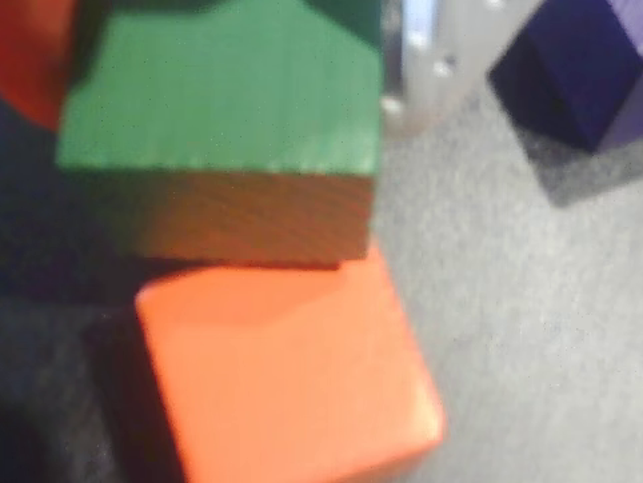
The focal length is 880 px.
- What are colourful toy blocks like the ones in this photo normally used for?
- They are normally used for stacking and building in play.
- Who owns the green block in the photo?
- The photo can't tell us who owns the green block.
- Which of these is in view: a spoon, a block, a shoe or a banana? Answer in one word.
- Block
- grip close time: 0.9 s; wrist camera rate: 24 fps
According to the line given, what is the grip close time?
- The grip close time is 0.9 s.
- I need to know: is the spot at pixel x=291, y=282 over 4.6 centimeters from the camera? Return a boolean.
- True
